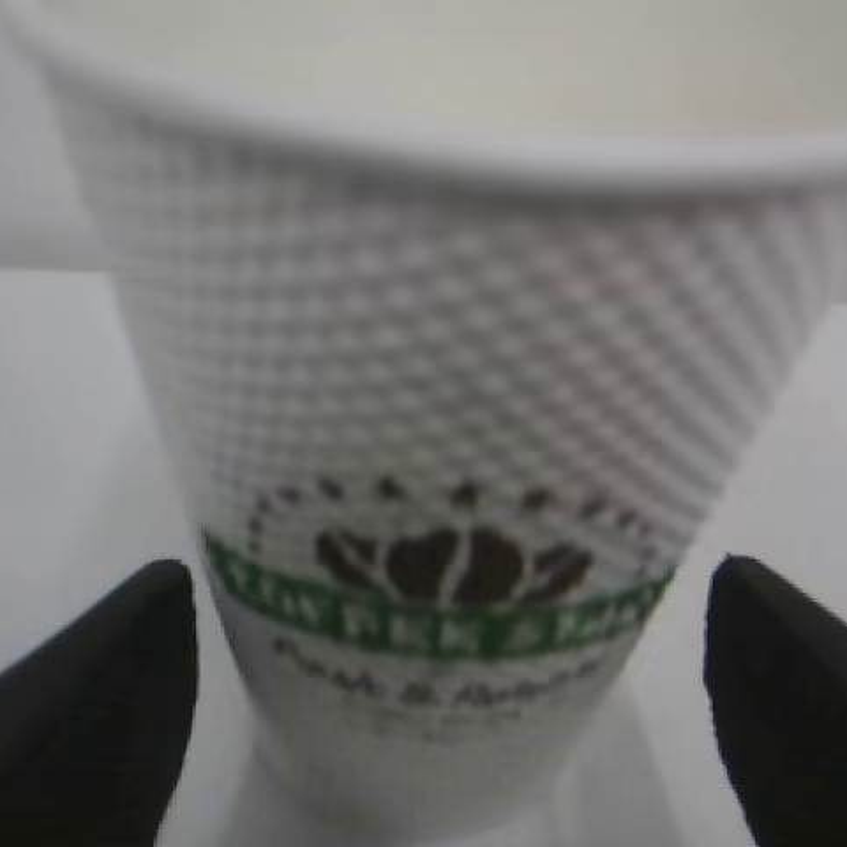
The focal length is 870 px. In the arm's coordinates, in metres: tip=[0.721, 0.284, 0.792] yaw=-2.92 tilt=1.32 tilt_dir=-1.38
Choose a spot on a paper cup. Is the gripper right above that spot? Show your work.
Paper cup: pixel (473, 387)
Going straight down, the gripper lands at: (424, 766)
Offset right in the picture ≈ -0.006 m (measured in the arm's xy plane; from this camera angle, the point appears right of the landing spot)
Offset up in the picture ≈ -0.026 m (measured in the arm's xy plane; from this camera angle, the point appears above the landing spot)
Picture right, in the arm's axes = (cos(yaw), sin(yaw)) = (cos(-2.92), sin(-2.92)) = (-0.976, -0.220)
Picture up, in the arm's axes = (-sin(yaw), cos(yaw)) = (0.220, -0.976)
Move = offset right * picture right + offset up * picture up = -0.006 * (-0.976, -0.220) + (-0.026) * (0.220, -0.976) = (0.000, 0.027) m
Goal = tip + move = (0.721, 0.284) + (0.000, 0.027) = (0.721, 0.311) m
Distance to move = sqrt(0.000^2 + 0.027^2) = 0.027 m
Lined up (within 0.02 m)? 0.027 >= 0.02, so no
